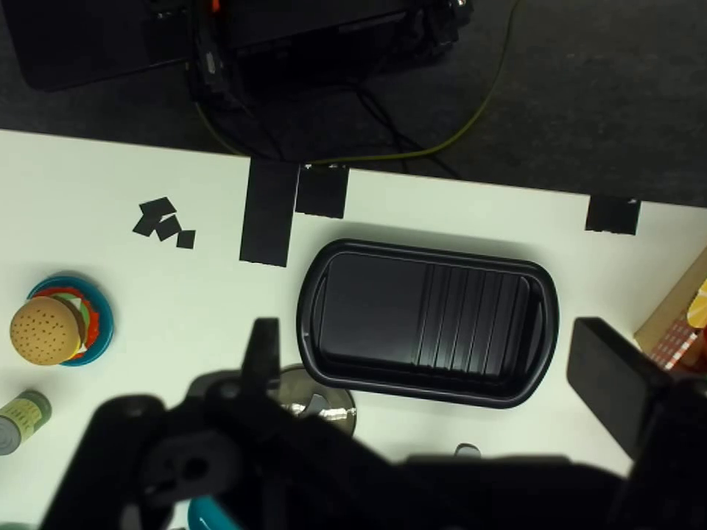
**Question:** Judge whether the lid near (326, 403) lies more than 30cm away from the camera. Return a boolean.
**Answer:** true

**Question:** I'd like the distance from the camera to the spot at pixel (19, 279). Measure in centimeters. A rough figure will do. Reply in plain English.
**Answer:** 55cm, roughly.

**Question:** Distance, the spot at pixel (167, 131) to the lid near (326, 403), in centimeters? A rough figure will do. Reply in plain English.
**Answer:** Straight line: 98cm.

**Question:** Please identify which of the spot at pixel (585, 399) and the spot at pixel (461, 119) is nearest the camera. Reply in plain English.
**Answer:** The spot at pixel (585, 399), it seems.

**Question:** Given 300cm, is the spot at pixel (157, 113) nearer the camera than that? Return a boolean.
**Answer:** true

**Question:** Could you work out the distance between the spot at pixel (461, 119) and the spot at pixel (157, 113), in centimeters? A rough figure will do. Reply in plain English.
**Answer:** About 74cm, straight-line.

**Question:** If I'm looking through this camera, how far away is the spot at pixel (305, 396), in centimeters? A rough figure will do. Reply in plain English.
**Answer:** Its depth is about 58cm.

